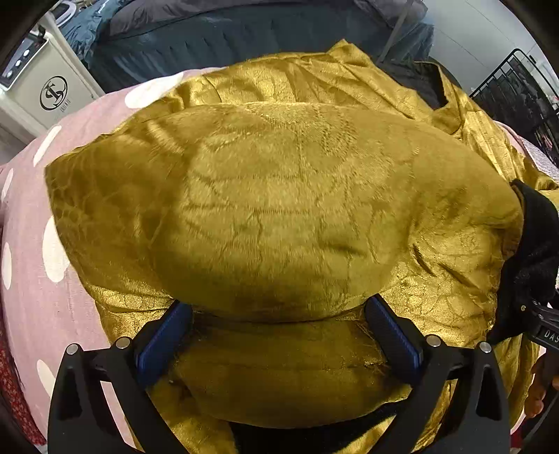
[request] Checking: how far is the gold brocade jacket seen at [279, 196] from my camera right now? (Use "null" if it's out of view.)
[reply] approximately 78 mm
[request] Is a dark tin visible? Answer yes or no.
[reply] no
